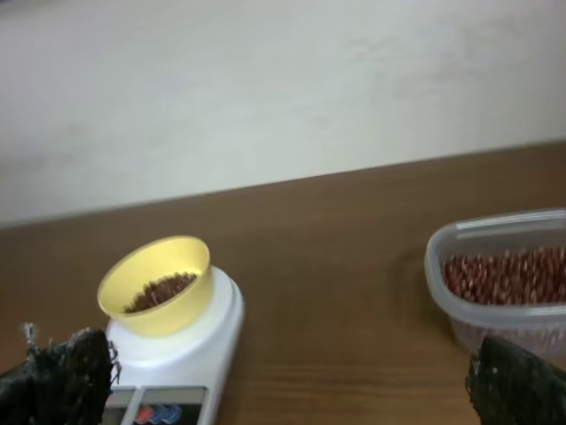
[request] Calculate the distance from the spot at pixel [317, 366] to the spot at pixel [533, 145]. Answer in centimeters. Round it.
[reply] ~49 cm.
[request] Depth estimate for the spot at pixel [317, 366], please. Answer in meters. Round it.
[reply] ~0.36 m.
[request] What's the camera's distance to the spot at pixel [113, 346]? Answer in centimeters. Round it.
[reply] ~40 cm.
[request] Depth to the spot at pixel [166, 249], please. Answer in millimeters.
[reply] ~454 mm.
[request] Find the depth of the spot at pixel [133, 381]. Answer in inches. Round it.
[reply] ~15 in.
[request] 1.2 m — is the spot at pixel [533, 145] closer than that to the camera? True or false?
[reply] True.
